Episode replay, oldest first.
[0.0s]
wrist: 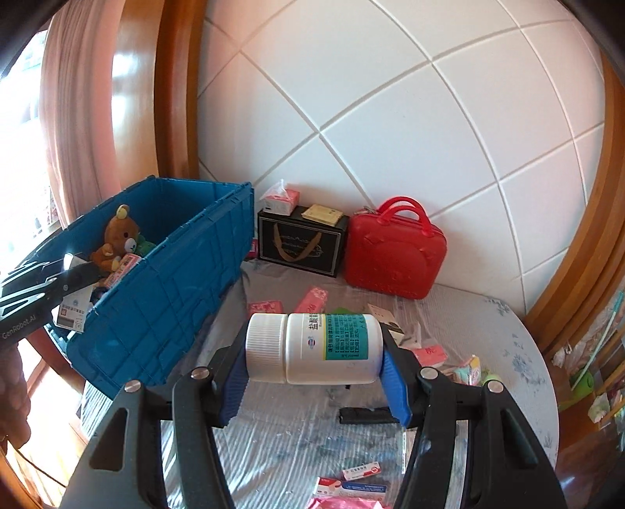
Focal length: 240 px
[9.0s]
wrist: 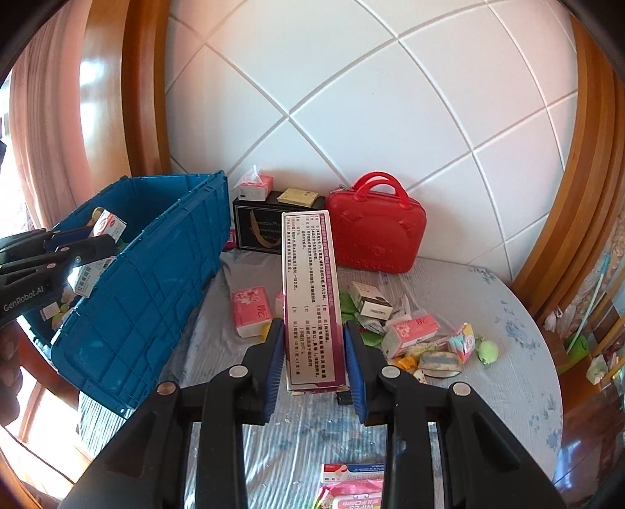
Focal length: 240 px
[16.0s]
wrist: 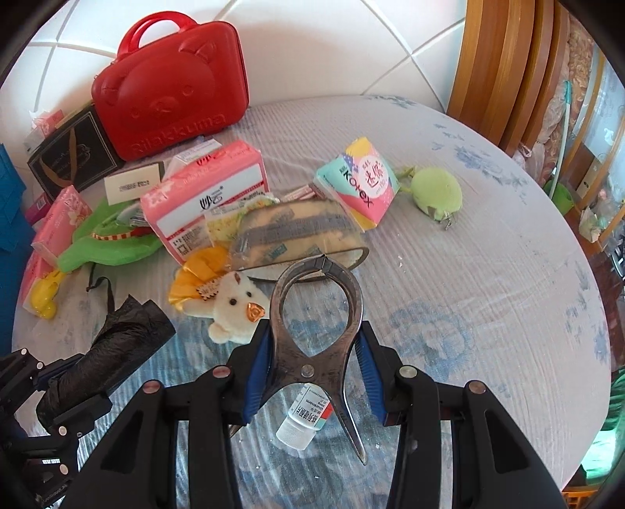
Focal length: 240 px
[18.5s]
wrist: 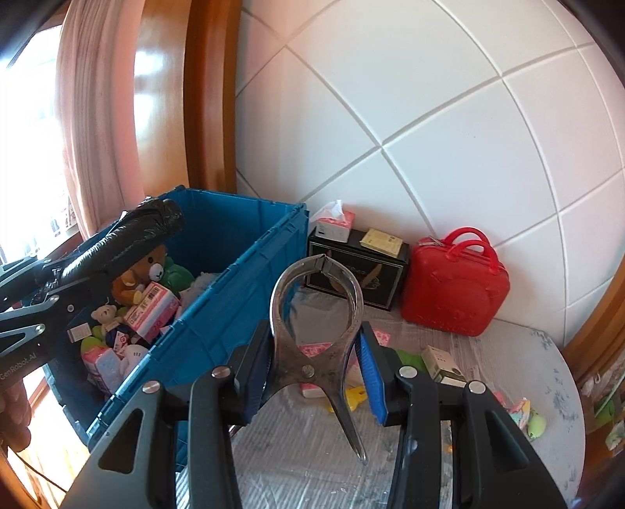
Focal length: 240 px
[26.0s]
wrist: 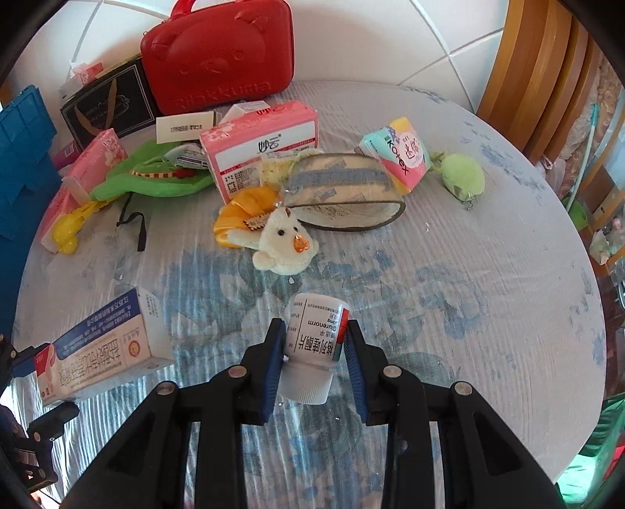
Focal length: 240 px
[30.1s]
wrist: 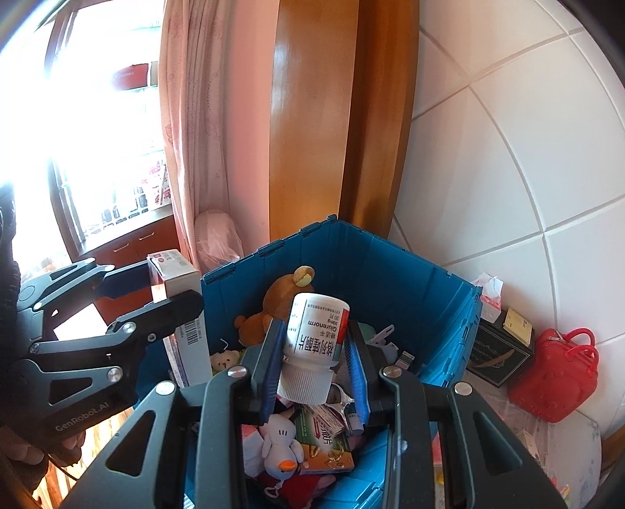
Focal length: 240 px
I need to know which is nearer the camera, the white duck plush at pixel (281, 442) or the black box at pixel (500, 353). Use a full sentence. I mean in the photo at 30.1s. When the white duck plush at pixel (281, 442) and the black box at pixel (500, 353) are compared by distance to the camera, the closer is the white duck plush.
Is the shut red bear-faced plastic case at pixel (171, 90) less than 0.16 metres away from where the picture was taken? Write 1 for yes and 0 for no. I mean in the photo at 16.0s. 0
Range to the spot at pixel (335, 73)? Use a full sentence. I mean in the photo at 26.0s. The distance from the camera to the spot at pixel (335, 73) is 0.479 metres.
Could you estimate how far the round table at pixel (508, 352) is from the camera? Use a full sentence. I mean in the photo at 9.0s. The camera sees the round table at pixel (508, 352) at a depth of 0.511 metres.
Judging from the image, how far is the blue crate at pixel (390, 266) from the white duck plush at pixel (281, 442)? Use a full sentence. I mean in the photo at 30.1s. Going straight from the blue crate at pixel (390, 266) to the white duck plush at pixel (281, 442) covers 0.434 metres.
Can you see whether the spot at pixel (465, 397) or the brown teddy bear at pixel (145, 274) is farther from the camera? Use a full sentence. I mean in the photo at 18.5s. Between the spot at pixel (465, 397) and the brown teddy bear at pixel (145, 274), the object deeper in the scene is the brown teddy bear at pixel (145, 274).
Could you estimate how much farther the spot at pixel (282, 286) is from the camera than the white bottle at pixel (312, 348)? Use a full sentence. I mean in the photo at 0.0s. Taking the white bottle at pixel (312, 348) as the reference, the spot at pixel (282, 286) is farther away by 0.648 metres.
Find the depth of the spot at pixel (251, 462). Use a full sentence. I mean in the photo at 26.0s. In camera coordinates, the spot at pixel (251, 462) has a depth of 0.137 metres.
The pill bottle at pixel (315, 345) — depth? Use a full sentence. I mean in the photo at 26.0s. The pill bottle at pixel (315, 345) is at a depth of 0.101 metres.
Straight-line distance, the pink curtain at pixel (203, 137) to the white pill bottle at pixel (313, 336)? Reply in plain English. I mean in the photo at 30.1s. Straight-line distance, the pink curtain at pixel (203, 137) to the white pill bottle at pixel (313, 336): 1.308 metres.
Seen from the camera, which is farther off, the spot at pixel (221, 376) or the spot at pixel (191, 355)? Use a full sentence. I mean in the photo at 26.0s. Of the pair the spot at pixel (221, 376) and the spot at pixel (191, 355), the one farther out is the spot at pixel (191, 355).
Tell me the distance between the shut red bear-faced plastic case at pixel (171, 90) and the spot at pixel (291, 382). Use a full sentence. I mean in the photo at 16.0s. The distance from the shut red bear-faced plastic case at pixel (171, 90) to the spot at pixel (291, 382) is 0.448 metres.
